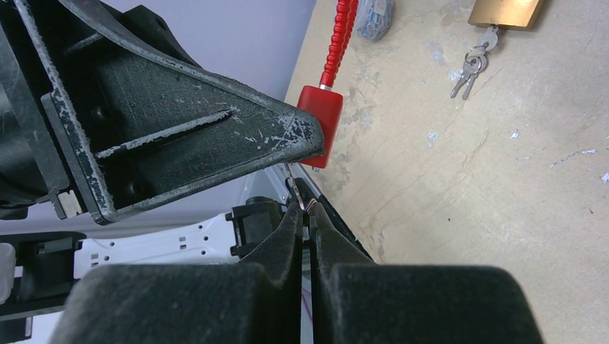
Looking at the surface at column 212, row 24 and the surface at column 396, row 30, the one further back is the surface at column 212, row 24.
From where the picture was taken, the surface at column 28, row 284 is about 350 millimetres away.
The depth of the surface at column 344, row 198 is 472 millimetres.
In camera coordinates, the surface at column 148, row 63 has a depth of 114 millimetres.
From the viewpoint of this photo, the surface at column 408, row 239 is 373 millimetres away.
